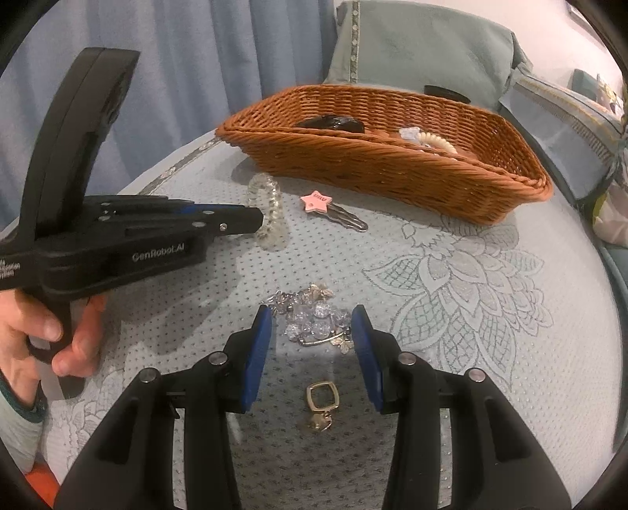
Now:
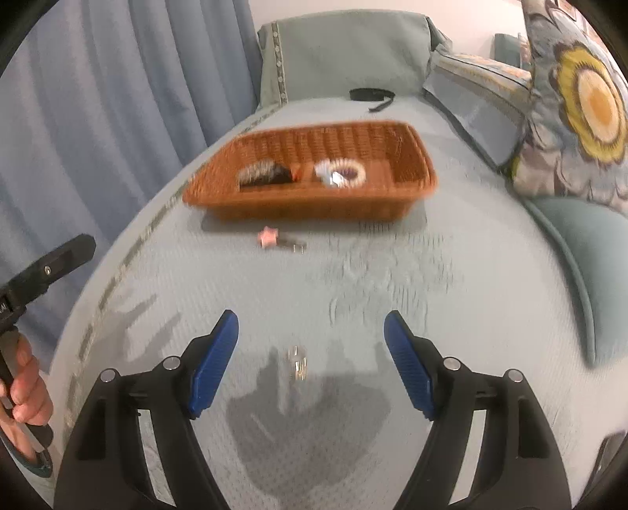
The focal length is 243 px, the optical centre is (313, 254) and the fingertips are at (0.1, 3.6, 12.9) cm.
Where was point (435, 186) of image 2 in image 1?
[549, 190]
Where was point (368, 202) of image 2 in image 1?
[470, 186]
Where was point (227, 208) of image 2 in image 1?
[272, 151]
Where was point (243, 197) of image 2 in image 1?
[296, 136]
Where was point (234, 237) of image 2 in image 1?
[272, 195]
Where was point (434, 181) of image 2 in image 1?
[548, 183]
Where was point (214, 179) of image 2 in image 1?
[262, 119]
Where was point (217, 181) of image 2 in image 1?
[266, 123]
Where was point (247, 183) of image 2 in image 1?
[305, 126]
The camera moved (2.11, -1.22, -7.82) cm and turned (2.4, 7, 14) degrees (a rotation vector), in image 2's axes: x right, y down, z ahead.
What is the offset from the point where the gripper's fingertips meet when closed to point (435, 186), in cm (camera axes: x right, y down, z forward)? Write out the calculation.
Same point in image 1: (549, 190)
Lens distortion: too large to triangulate
Depth ≈ 19.6 cm
Right of the camera ≈ 11.2 cm
Down from the camera ≈ -6.2 cm
From the fingertips = (right, down, depth) − fingertips = (11.2, -6.2, 19.6) − (0.1, 3.6, 12.9) = (11.1, -9.8, 6.7) cm
Would closing now pinch that exact spot? no
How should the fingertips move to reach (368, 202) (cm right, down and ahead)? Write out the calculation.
Same point in image 1: (470, 186)
Lens distortion: too large to triangulate
Depth ≈ 22.2 cm
Right of the camera ≈ 5.3 cm
Down from the camera ≈ -4.9 cm
From the fingertips = (right, down, depth) − fingertips = (5.3, -4.9, 22.2) − (0.1, 3.6, 12.9) = (5.2, -8.5, 9.3) cm
Would closing now pinch that exact spot? no
